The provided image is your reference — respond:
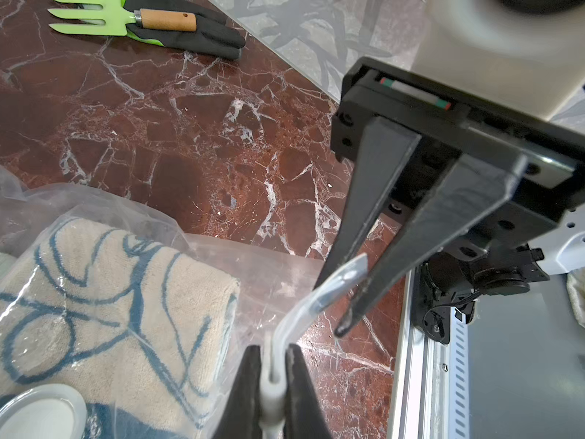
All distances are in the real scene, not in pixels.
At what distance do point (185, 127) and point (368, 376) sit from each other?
1.301 feet

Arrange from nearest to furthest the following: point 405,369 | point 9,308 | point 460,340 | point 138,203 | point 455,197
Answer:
point 455,197 → point 9,308 → point 138,203 → point 405,369 → point 460,340

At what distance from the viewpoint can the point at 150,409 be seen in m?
0.195

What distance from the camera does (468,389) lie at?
39.0 centimetres

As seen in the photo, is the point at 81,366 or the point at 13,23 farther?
the point at 13,23

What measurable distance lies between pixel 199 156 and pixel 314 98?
28.2 centimetres

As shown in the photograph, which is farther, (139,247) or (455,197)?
(139,247)

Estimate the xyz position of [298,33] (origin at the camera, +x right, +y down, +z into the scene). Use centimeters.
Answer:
(1.1, -37.8, 53.2)

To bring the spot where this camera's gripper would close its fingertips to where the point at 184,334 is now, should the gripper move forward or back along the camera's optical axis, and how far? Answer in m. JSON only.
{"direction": "forward", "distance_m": 0.125}

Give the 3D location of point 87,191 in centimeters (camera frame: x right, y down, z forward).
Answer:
(-22.2, -2.9, 24.8)

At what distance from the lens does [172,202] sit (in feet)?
0.943

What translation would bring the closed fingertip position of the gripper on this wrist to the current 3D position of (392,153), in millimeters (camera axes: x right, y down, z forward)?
(49, -76, 11)

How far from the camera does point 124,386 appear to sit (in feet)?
0.630

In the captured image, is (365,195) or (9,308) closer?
(365,195)

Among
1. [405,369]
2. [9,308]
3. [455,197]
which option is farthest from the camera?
[405,369]

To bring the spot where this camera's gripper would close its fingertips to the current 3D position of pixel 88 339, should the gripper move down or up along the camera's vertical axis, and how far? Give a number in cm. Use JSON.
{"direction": "down", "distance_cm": 4.3}

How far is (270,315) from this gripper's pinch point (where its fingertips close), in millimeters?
208

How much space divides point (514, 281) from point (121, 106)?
1.761 ft

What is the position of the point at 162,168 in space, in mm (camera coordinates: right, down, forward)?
(-164, -61, 297)

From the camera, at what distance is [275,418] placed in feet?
0.224

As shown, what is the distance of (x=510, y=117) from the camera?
10.1 cm

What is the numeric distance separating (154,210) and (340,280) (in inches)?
9.84

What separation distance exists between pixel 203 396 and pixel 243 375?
0.590 feet

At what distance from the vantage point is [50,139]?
248 millimetres

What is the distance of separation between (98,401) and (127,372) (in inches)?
0.95

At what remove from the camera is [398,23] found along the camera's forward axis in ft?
1.557

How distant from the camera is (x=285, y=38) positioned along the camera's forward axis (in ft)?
1.784
